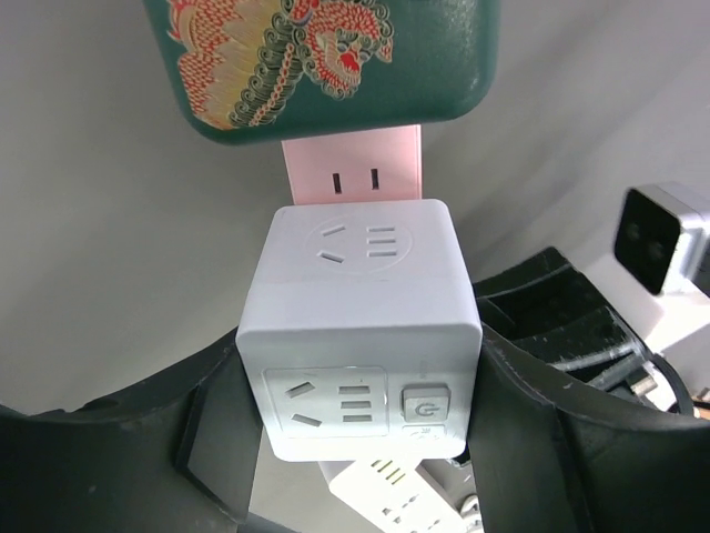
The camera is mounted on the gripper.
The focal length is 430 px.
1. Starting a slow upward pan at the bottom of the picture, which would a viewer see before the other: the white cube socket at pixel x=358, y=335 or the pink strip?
The white cube socket
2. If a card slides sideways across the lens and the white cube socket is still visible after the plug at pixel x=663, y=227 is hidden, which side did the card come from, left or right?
Right
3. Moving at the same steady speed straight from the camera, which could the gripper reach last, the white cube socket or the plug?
The plug
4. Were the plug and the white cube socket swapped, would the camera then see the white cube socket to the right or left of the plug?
Right
